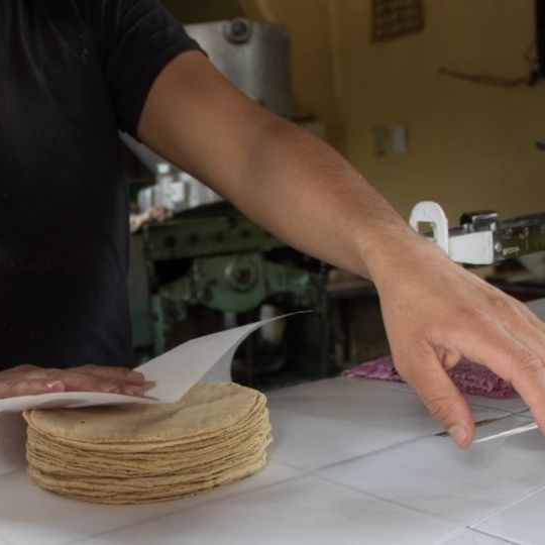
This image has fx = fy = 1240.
Looking through the camera, the pink patterned cloth at [459, 376] is about 934 mm away.
The range from the camera to pixel [106, 42] is 1056 mm.
The distance from pixel [65, 283] to the pink patterned cloth at [459, 376] is 337 mm.
The range from the camera to pixel [65, 283] is 1038 mm.
From the lens, pixel [19, 396] is about 772 mm away.
The range from the camera to pixel [429, 307] is 697 mm.
